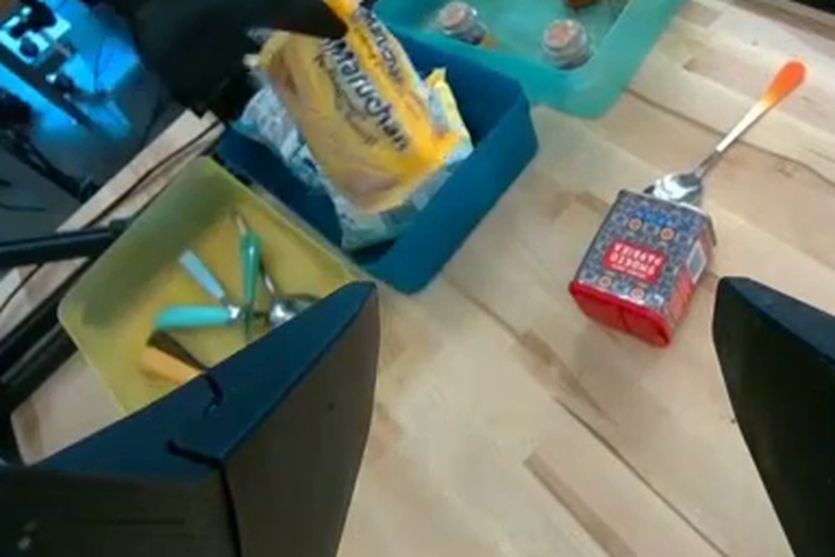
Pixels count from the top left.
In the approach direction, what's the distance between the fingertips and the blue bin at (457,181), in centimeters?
That'd be 39.6 cm.
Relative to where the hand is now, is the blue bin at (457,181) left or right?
Left, no doubt.
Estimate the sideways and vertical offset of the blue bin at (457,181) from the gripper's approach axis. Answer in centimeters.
Go 3.8 cm left and 11.7 cm down.
